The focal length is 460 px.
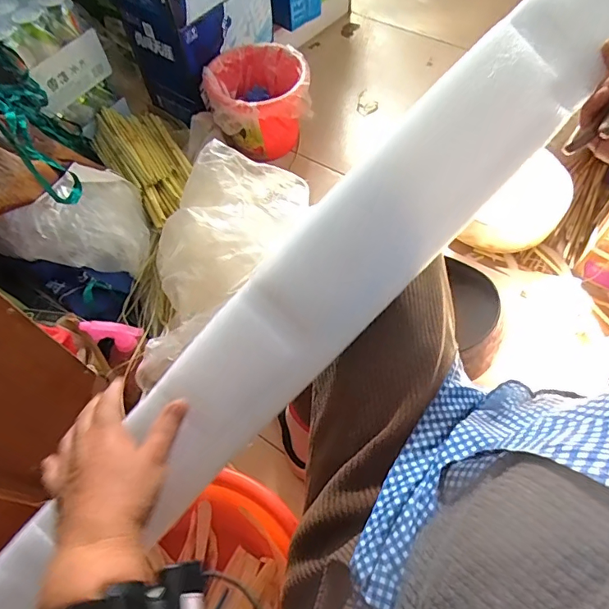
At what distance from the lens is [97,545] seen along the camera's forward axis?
0.937ft

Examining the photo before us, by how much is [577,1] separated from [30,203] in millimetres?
731

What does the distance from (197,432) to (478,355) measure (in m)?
0.45

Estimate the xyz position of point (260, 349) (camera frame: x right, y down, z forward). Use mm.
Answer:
(-38, 38, 398)

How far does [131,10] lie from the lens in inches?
39.83

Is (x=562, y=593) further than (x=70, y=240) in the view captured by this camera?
No

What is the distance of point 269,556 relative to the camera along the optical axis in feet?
2.25

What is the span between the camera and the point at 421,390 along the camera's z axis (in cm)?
36.8

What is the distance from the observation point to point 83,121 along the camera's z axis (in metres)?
1.06

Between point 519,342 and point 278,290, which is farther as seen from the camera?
point 519,342

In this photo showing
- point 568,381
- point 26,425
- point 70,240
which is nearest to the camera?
point 26,425

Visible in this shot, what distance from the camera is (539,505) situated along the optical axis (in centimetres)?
18.1

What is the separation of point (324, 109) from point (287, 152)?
0.18 m

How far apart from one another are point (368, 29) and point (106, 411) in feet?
4.85

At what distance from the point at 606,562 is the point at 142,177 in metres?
0.99

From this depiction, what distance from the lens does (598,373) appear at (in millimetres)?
830

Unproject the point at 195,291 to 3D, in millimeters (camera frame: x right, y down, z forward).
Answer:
(-176, -21, 747)

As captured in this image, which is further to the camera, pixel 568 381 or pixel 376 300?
pixel 568 381

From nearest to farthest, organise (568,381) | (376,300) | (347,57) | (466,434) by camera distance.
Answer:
(466,434), (376,300), (568,381), (347,57)

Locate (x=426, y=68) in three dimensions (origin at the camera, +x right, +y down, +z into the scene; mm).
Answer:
(347, -672, 1318)

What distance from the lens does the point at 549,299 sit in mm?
864

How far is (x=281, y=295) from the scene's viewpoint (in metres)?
0.39

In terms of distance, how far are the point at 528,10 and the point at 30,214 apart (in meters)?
0.69
